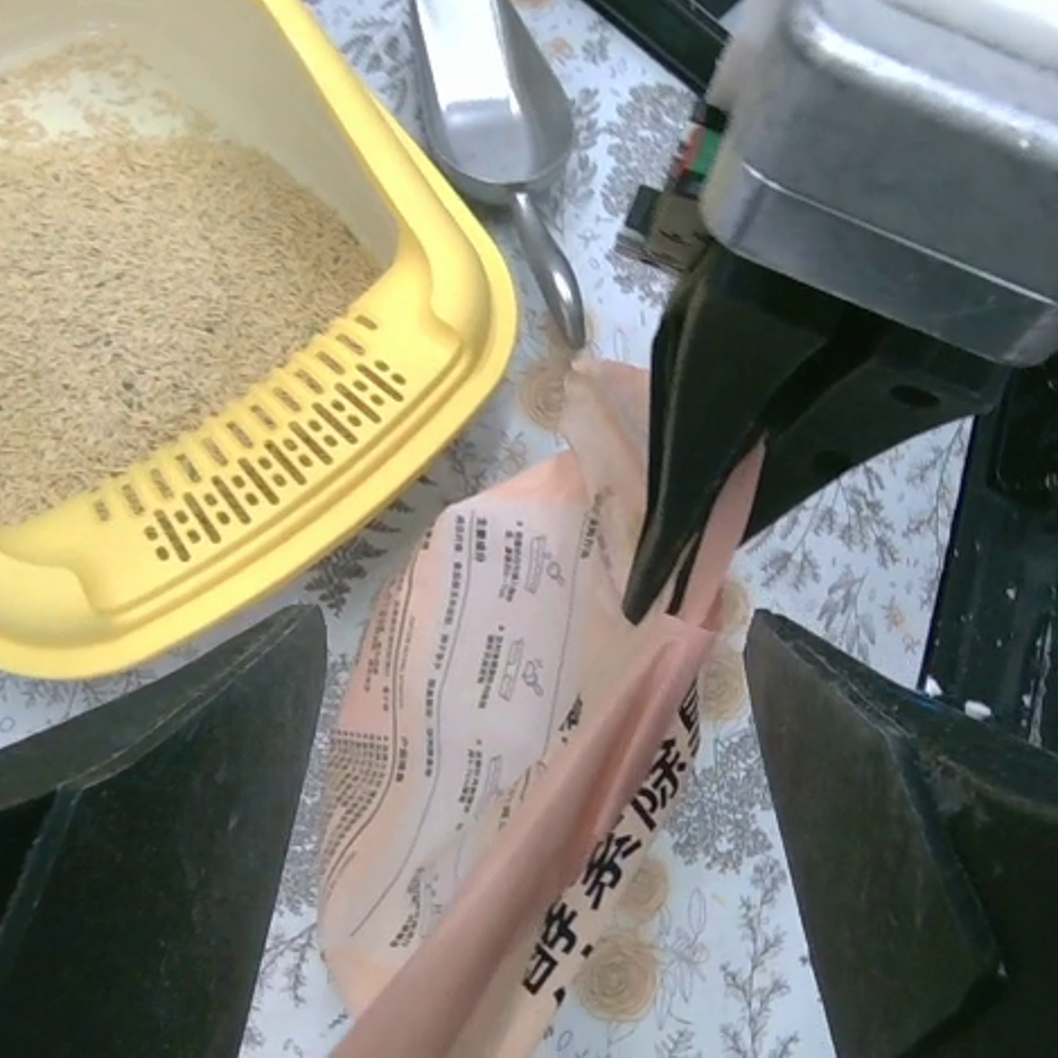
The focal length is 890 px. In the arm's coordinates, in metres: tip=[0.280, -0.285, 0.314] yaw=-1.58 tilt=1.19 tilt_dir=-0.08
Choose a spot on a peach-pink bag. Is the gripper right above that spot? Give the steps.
Peach-pink bag: pixel (513, 743)
Where the gripper would land: (456, 726)
Error right in the image ≈ 0.021 m
Error up in the image ≈ -0.007 m
Image right, in the arm's axes = (cos(yaw), sin(yaw)) = (cos(-1.58), sin(-1.58)) = (-0.009, -1.000)
Image up, in the arm's axes = (-sin(yaw), cos(yaw)) = (1.000, -0.009)
Move = error right × image right + error up × image up = 0.021 × (-0.009, -1.000) + (-0.007) × (1.000, -0.009) = (-0.007, -0.021) m
Goal = tip + move = (0.280, -0.285) + (-0.007, -0.021) = (0.273, -0.306) m
Length of the move = √((-0.007)² + (-0.021)²) = 0.022 m
Lined up (within 0.02 m)? 0.022 ≥ 0.02, so no
